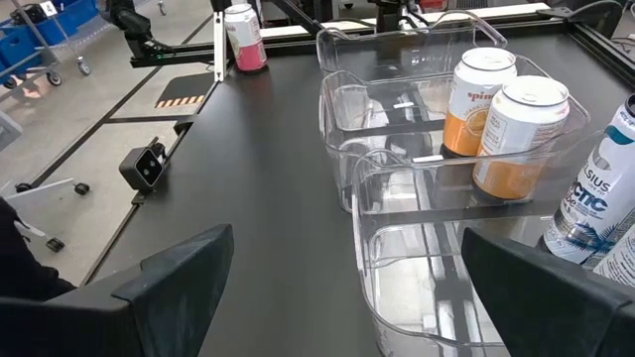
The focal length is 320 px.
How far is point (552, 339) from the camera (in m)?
0.072
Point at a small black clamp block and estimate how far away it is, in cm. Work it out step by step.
Pixel: (142, 167)
Endpoints: (130, 151), (160, 175)
Span in pixels = √((160 - 130)² + (175 - 151)²) = 38 px
Actual span ≈ 5.1 cm
Depth = focal length × actual span / span in pixels = 320 × 5.1 / 38 = 42.9 cm
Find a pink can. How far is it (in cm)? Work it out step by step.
Pixel: (241, 18)
Endpoints: (231, 40), (259, 34)
Span in pixels = √((259 - 231)² + (40 - 34)²) = 29 px
Actual span ≈ 6.1 cm
Depth = focal length × actual span / span in pixels = 320 × 6.1 / 29 = 67.3 cm
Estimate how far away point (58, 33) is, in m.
3.218
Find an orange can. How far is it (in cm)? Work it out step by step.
Pixel: (486, 67)
Endpoints: (447, 147), (496, 49)
Span in pixels = √((496 - 447)² + (147 - 49)²) = 110 px
Actual span ≈ 12.6 cm
Depth = focal length × actual span / span in pixels = 320 × 12.6 / 110 = 36.7 cm
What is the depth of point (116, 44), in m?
3.723
